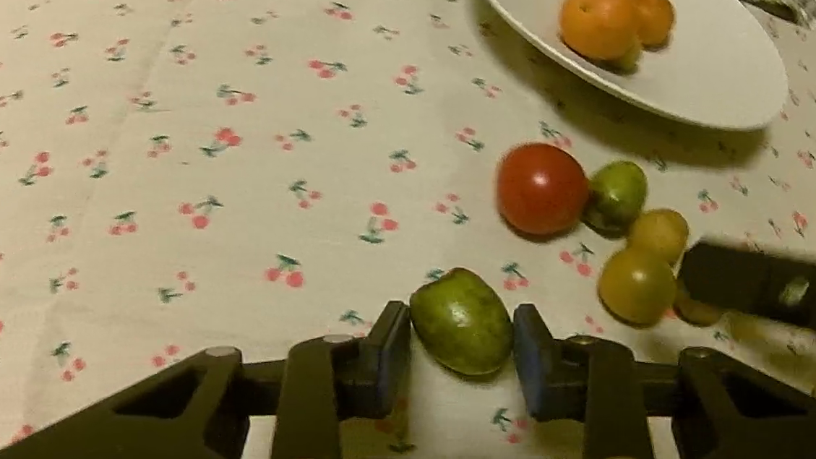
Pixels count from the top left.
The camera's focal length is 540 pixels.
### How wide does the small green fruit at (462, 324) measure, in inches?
about 1.0 in

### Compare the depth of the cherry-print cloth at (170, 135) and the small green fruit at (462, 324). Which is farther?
the cherry-print cloth

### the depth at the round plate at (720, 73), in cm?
about 30.6 cm

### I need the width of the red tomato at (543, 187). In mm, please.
about 36 mm

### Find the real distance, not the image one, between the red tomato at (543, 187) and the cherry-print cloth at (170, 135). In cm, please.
about 15.7 cm

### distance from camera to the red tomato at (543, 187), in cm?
about 20.1 cm

